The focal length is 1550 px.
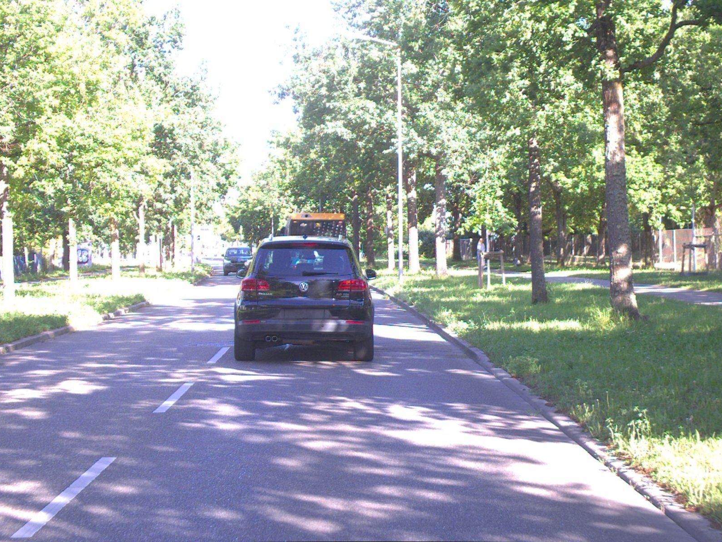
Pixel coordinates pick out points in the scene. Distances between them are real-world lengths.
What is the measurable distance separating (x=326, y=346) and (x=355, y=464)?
30.1 feet

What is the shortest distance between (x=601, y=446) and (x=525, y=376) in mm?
5894

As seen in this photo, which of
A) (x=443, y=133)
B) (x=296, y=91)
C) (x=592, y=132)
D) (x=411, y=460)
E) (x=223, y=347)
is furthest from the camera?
(x=296, y=91)

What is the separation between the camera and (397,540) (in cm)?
804

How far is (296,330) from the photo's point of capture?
19181mm

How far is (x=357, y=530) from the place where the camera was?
327 inches

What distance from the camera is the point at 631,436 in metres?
11.4

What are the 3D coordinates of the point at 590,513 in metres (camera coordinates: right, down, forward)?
(1.32, 1.39, 8.89)

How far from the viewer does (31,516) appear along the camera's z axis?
346 inches

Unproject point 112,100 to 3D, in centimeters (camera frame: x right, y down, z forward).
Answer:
(-652, -444, 4064)

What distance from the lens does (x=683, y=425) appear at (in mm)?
11602

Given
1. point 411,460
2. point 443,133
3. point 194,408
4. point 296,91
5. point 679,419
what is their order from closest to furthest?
point 411,460 < point 679,419 < point 194,408 < point 443,133 < point 296,91

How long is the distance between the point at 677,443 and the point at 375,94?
5013 centimetres

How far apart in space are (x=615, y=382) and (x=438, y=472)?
4.98 m

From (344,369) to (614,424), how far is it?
279 inches

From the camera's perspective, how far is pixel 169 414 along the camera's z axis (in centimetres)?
1394

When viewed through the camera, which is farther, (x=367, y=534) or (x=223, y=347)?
(x=223, y=347)

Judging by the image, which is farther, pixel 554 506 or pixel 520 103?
pixel 520 103

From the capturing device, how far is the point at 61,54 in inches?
1581

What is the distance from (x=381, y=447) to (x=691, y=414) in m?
2.54

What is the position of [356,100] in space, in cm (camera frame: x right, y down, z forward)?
(-15, -600, 5471)

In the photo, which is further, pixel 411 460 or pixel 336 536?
pixel 411 460

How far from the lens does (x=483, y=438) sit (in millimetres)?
12365
